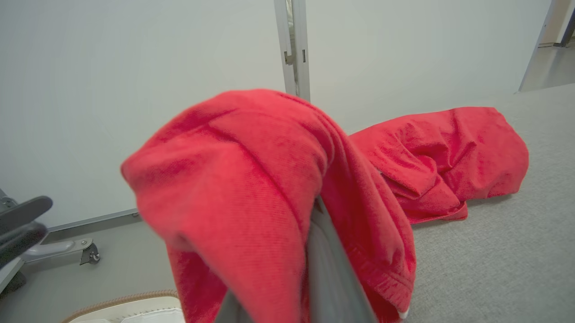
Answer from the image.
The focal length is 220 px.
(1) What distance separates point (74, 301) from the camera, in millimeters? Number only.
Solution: 588
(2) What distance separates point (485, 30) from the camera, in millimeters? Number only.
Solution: 733
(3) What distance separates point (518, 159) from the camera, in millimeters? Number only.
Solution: 250
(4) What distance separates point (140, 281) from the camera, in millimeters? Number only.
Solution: 623
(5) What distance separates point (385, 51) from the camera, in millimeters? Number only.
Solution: 703
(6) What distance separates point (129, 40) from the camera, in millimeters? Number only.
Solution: 544
